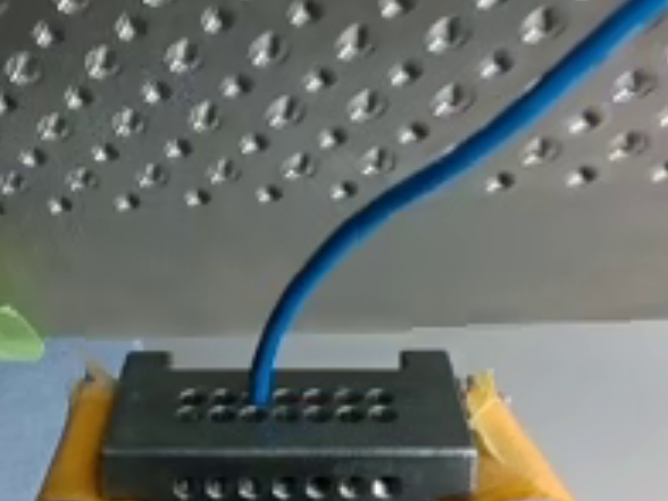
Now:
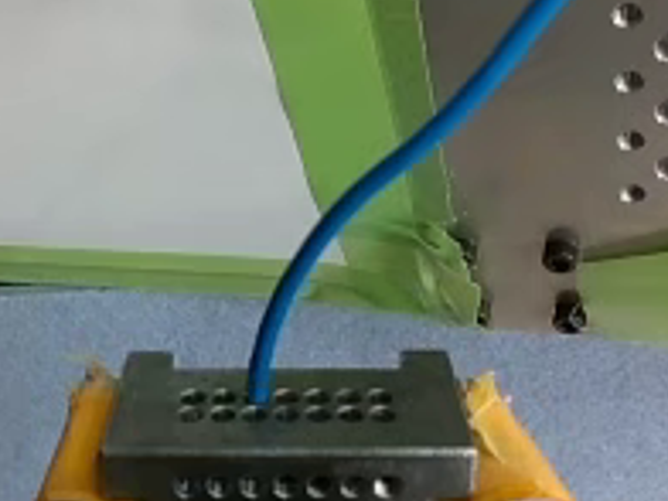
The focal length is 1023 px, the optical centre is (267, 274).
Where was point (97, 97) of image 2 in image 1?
out of view
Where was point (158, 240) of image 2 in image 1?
out of view
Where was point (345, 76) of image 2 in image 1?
out of view
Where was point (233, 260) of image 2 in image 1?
out of view
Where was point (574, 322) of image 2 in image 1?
out of view
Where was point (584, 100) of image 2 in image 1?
out of view
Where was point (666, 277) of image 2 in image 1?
out of view
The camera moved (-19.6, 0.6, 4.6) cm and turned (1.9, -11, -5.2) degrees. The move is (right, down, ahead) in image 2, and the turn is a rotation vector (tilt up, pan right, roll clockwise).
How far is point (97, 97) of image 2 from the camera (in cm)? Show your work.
Match in image 1: out of view, so can't triangulate
Estimated depth ≈ 32.3 cm
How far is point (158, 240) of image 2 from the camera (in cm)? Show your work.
Match in image 1: out of view, so can't triangulate
Estimated depth ≈ 37.6 cm
